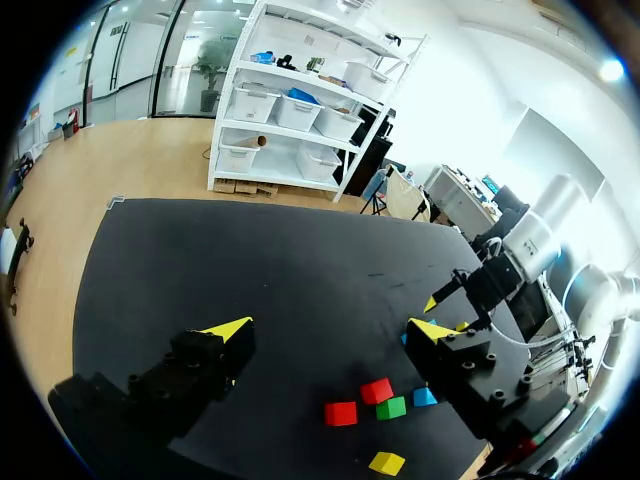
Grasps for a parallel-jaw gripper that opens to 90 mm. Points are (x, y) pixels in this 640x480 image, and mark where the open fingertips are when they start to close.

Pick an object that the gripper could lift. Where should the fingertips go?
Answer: [[363, 379], [395, 420]]

